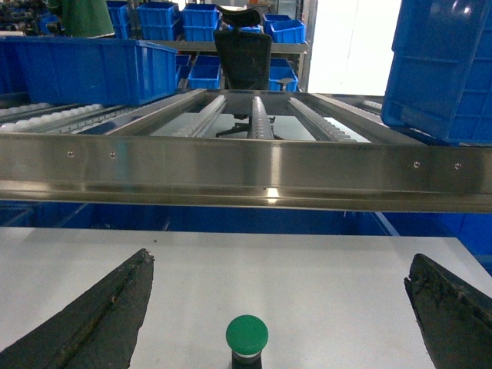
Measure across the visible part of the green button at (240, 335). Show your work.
True span ≈ 3.6 cm
Edges: (226, 335), (267, 335)
Span in the image = 267 − 226 = 41 px
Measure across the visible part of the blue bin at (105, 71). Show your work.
True span ≈ 45.6 cm
Edges: (24, 69), (174, 73)
Span in the image = √((174 − 24)² + (73 − 69)²) = 150 px
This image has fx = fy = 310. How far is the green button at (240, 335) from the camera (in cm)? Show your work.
Depth = focal length × true span ÷ span in the image = 310 × 3.6 ÷ 41 = 27.2 cm
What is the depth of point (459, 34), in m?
0.376
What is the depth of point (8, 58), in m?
0.872
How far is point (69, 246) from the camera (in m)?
0.470
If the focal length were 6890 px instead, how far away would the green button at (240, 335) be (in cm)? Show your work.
Depth = focal length × true span ÷ span in the image = 6890 × 3.6 ÷ 41 = 605.0 cm
